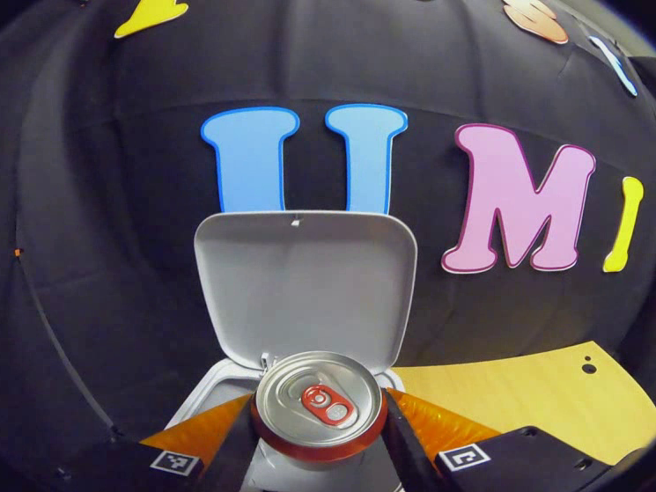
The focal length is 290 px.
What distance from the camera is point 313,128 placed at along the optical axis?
0.401 meters

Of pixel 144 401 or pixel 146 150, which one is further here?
pixel 144 401

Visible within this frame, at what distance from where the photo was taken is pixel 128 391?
50.4 centimetres

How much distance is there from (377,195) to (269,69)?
29.8 centimetres

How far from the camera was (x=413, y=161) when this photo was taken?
418mm

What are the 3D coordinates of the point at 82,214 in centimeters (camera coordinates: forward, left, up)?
(42.5, 51.6, 8.2)

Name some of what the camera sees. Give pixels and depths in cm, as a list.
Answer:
- tabletop (529, 387): 49.5 cm
- grey garbage bin (212, 387): 25.1 cm
- red pop can (319, 400): 10.5 cm

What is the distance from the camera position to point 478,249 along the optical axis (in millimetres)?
468

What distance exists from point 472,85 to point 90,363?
1.040 m

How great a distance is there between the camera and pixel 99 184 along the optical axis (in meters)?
0.419

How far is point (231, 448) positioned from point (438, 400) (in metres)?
0.611

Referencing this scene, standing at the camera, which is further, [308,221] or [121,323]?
[121,323]

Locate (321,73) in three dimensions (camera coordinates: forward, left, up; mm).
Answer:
(368, 7, 310)

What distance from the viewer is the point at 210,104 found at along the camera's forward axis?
0.381 m

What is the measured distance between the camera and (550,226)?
1.442ft

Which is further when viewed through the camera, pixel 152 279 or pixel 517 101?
pixel 152 279

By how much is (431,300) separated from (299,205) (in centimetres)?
32.7

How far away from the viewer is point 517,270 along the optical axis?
0.486 m
